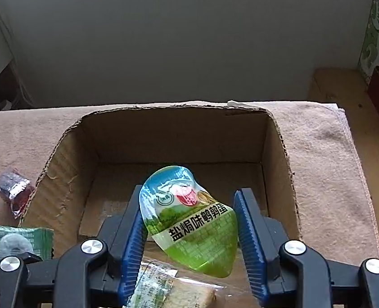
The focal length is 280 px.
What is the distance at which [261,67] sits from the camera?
2.422 ft

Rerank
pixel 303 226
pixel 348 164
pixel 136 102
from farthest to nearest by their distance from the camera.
pixel 136 102, pixel 348 164, pixel 303 226

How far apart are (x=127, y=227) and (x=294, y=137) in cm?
21.4

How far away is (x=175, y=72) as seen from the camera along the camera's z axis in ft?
2.535

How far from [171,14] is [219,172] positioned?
1.761 feet

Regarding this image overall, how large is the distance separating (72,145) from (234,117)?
13.5cm

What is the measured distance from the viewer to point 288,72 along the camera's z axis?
29.49 inches

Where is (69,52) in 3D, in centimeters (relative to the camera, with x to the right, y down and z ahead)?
(-35.7, -29.4, 73.0)

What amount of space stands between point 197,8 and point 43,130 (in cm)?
49.0

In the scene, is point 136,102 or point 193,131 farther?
point 136,102

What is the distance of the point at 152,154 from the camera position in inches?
9.71

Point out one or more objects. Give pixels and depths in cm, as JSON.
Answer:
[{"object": "brown cloth-covered table", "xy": [323, 155], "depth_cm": 24.1}, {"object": "box", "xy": [180, 114], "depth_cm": 21.6}]

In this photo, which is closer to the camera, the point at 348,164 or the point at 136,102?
the point at 348,164

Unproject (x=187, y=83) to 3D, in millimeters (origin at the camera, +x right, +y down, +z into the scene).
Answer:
(-6, -207, 800)

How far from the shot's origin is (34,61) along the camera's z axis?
0.761m

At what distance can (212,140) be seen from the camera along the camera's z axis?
9.05 inches

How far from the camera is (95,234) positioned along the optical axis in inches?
8.35

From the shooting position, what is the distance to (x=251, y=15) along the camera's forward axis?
61.9 cm
